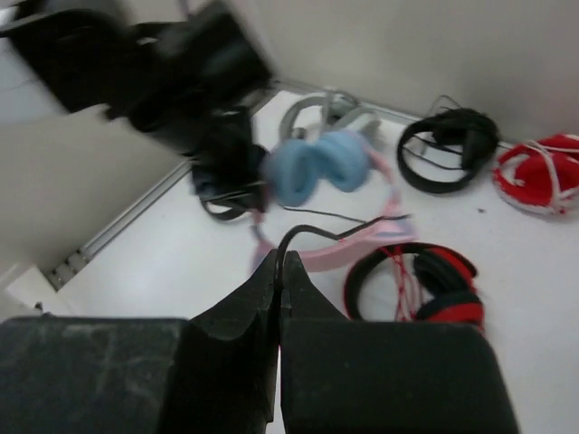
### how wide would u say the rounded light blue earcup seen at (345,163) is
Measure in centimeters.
Maybe 6.4 centimeters.

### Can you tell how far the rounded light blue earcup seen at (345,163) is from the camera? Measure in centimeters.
Looks like 43.3 centimeters.

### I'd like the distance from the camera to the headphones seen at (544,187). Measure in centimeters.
Roughly 54.2 centimeters.

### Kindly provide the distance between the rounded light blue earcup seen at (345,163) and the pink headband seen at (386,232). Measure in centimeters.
~11.6 centimeters

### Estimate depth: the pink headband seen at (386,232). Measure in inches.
14.0 inches or so.

